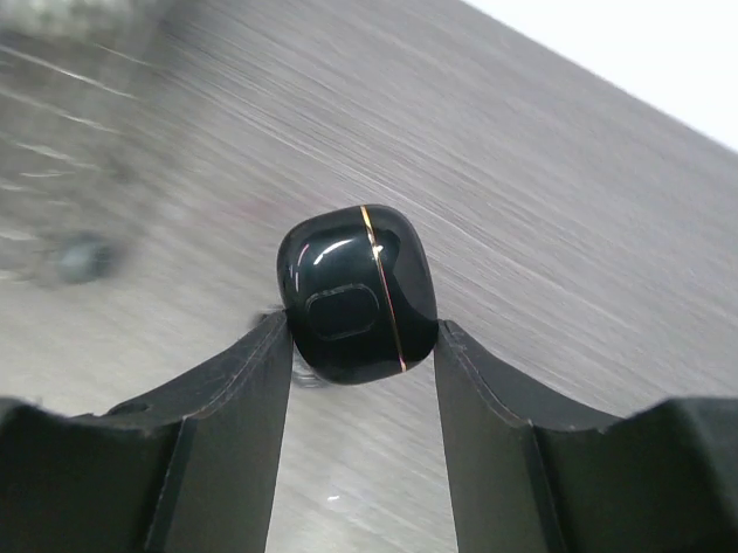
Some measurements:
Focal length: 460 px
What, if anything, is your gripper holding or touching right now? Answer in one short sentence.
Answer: It is holding a glossy black rounded case between its two fingers.
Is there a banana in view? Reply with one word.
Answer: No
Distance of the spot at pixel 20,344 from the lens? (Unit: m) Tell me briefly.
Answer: Looks like 0.307 m.
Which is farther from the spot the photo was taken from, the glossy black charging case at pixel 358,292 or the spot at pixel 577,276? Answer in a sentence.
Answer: The spot at pixel 577,276 is farther.
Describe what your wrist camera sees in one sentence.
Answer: Two dark gripper fingers hold a small, glossy black rounded case with a thin gold-colored line across it, above a blurry grey surface with a clear object at the upper left.
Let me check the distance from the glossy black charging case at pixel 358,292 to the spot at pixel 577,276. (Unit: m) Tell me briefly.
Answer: Approximately 0.288 m.
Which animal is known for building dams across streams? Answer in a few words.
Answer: The beaver
